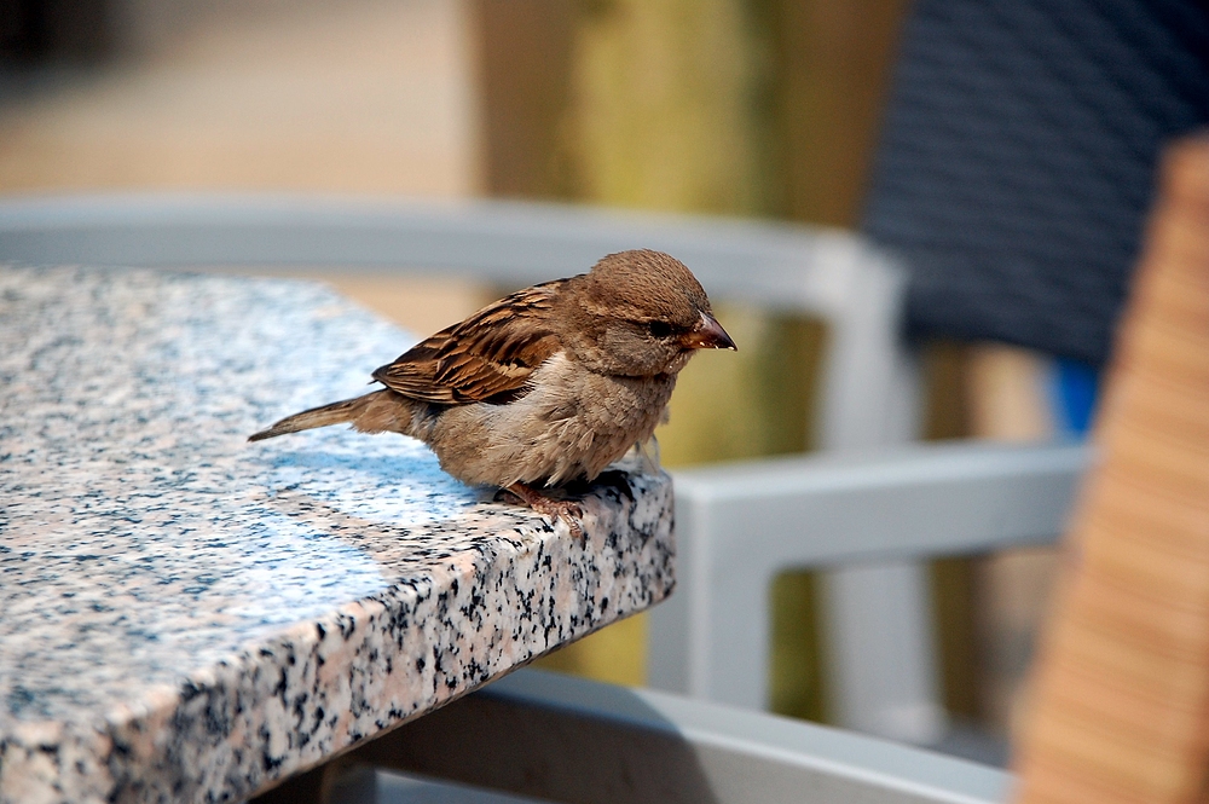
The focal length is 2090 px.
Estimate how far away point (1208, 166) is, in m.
0.32
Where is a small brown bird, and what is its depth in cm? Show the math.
Pixel: (542, 377)
Endpoints: (248, 439), (712, 316)
Size in pixels = √((712 - 248)² + (439 - 316)²) = 480 px
Actual size ≈ 12.3 cm
Distance from the camera = focal length × actual size / size in pixels = 2090 × 12.3 / 480 = 53.6 cm
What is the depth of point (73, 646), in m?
0.40
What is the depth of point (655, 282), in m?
0.54
